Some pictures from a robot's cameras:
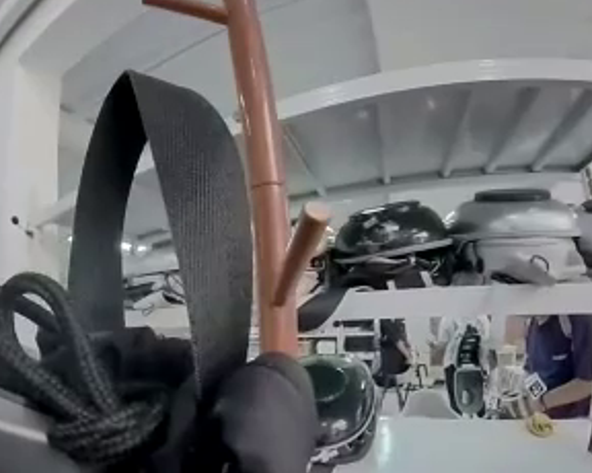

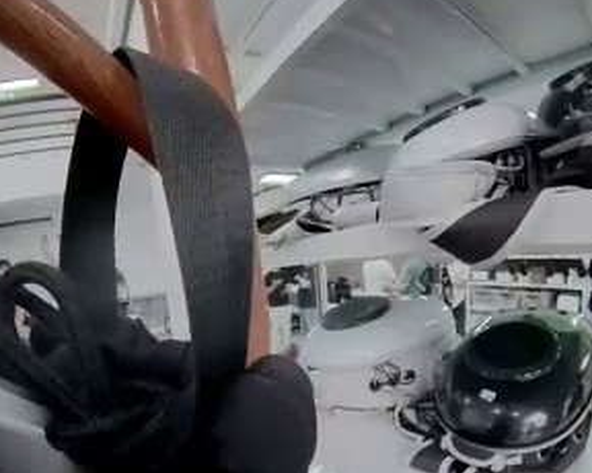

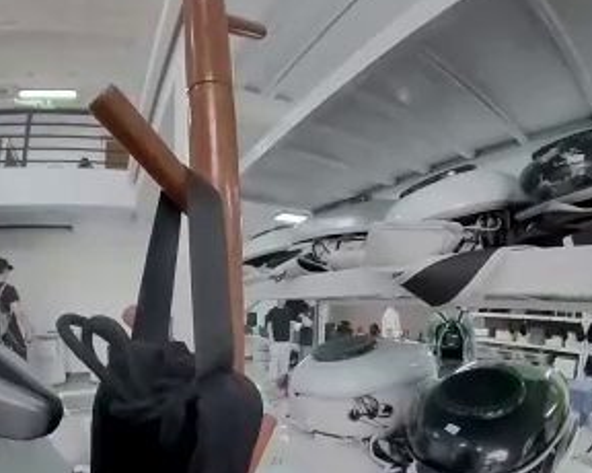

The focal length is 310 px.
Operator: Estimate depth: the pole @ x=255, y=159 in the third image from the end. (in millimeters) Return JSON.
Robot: {"result_mm": 279}
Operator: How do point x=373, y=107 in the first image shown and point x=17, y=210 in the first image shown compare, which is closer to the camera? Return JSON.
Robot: {"result": "point x=373, y=107 in the first image shown"}
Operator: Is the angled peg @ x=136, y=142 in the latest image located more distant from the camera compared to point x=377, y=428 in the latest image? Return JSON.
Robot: {"result": false}
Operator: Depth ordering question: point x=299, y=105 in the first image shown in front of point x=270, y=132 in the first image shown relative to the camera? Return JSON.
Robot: {"result": false}
